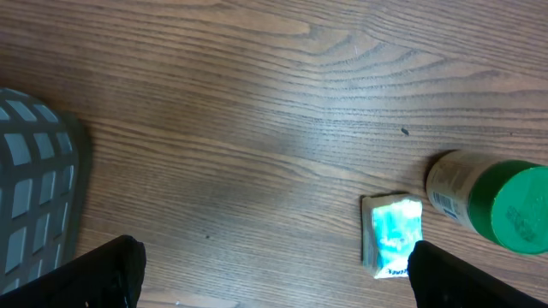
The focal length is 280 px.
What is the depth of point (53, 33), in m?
0.246
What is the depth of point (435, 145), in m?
0.270
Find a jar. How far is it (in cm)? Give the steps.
Position in the image: (485, 188)
Edge pixels: (483, 235), (497, 156)
Size in pixels = √((497 − 483)² + (235 − 156)²) = 80 px
Actual size ≈ 6.2 cm
Depth = focal length × actual size ÷ size in pixels = 280 × 6.2 ÷ 80 = 21.7 cm
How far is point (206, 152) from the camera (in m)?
0.265
